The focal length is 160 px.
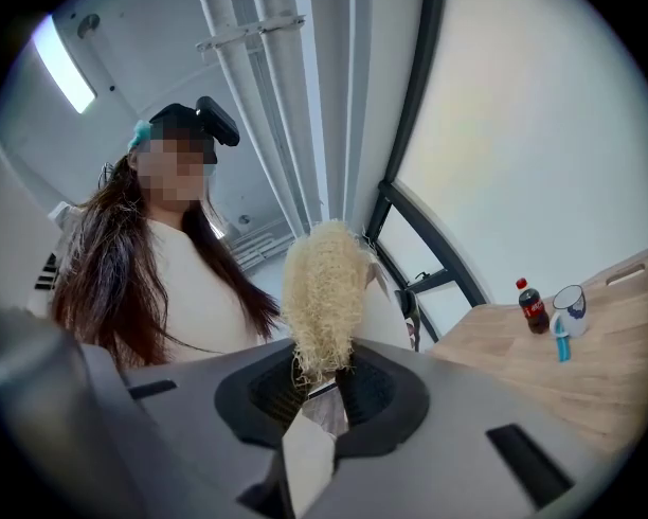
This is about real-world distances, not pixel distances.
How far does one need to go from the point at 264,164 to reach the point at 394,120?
0.84m

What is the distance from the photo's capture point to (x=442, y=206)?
89.4 cm

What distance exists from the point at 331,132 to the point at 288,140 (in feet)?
0.95

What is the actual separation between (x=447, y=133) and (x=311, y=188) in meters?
1.00

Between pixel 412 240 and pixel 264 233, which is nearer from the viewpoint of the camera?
pixel 412 240

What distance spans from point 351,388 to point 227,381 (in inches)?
2.78

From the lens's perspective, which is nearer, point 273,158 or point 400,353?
point 400,353

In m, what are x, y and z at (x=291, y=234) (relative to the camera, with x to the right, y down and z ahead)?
(-0.576, -0.443, 2.800)

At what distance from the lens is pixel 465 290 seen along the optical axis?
873mm

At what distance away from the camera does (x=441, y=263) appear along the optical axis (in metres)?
1.02

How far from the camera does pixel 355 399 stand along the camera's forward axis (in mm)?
79

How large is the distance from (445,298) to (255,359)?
1590 millimetres

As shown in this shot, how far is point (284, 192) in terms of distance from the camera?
3.773 ft

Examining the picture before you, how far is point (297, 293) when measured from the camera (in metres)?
0.10

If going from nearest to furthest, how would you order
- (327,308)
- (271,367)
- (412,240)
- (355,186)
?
(271,367)
(327,308)
(355,186)
(412,240)

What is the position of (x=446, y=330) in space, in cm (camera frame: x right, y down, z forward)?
(125.2, 73.6, 132.8)

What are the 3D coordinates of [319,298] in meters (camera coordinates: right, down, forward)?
(-0.003, 0.023, 0.092)

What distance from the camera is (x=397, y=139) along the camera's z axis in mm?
859

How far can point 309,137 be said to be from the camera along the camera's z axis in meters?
0.84

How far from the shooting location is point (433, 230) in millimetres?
1017

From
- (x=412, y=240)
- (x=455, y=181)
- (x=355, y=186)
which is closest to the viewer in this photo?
(x=455, y=181)

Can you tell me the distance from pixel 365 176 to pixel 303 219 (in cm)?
78.2

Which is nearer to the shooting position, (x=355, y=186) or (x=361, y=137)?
(x=361, y=137)
